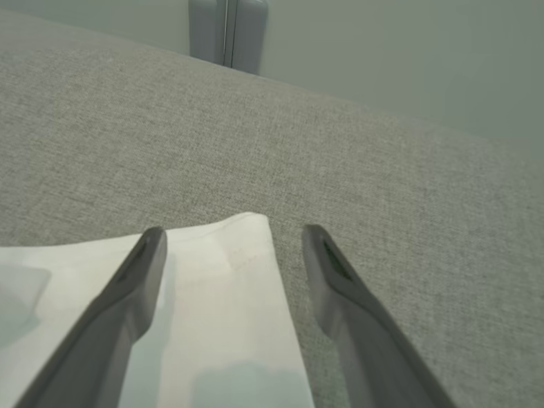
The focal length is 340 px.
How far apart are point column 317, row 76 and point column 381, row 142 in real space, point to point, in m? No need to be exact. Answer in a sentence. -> A straight line from point column 317, row 76 to point column 381, row 142 would be 0.35 meters long.
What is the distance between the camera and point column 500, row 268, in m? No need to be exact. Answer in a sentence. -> Along the camera's viewing axis, point column 500, row 268 is 0.17 meters out.
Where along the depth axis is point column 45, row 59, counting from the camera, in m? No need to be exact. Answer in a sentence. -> In this image, the depth of point column 45, row 59 is roughly 0.18 meters.
